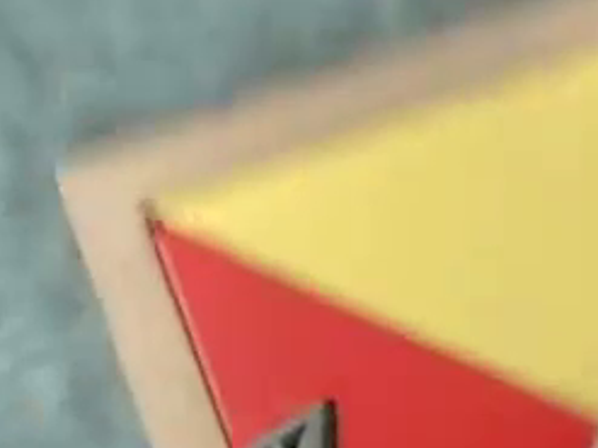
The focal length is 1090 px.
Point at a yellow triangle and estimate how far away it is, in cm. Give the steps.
Pixel: (509, 224)
Edges: (471, 92), (582, 410)
Apparent span = √((582 − 471)² + (410 − 92)²) = 337 px
Real span ≈ 4.8 cm
Distance = focal length × real span / apparent span = 1090 × 4.8 / 337 = 15.5 cm
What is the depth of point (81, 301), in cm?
16.2
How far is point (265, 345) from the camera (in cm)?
15.4
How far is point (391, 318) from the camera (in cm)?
15.5
